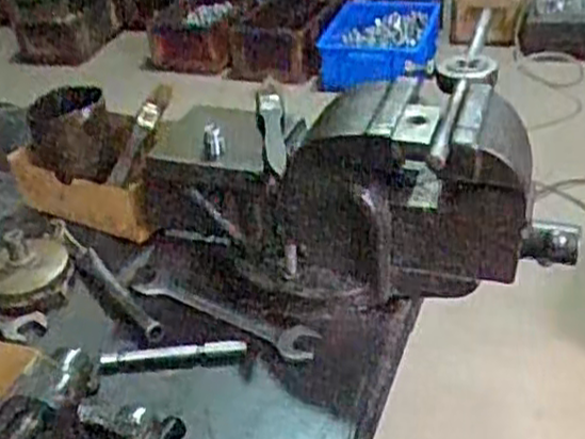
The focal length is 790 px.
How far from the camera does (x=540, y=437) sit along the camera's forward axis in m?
1.245

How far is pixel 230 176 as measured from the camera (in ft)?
1.971

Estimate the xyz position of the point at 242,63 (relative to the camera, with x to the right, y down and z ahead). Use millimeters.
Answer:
(-164, -510, 2577)

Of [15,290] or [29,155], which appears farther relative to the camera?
[29,155]

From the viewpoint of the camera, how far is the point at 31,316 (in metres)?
0.620

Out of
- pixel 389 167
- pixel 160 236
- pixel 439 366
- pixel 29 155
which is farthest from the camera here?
pixel 439 366

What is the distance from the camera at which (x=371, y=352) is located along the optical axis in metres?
0.590

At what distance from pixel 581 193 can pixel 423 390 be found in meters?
0.771

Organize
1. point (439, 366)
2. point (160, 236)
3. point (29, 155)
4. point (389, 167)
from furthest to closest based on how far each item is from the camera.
point (439, 366) > point (29, 155) > point (160, 236) > point (389, 167)

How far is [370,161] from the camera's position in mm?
556

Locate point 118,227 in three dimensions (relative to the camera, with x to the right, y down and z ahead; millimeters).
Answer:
(-157, 7, 708)

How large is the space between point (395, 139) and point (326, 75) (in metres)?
1.975

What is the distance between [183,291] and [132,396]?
114mm

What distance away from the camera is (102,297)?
65.1 centimetres

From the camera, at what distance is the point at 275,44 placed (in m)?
2.426

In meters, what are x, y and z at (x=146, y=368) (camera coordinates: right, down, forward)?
(-0.107, 0.109, 0.577)

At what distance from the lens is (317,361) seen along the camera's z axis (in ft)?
1.885

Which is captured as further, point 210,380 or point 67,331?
point 67,331

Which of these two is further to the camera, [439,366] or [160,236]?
[439,366]

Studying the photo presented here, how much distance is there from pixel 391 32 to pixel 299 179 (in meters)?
1.814

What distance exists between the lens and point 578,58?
7.547ft

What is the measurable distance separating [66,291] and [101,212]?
0.094 meters

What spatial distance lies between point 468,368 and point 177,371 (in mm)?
847
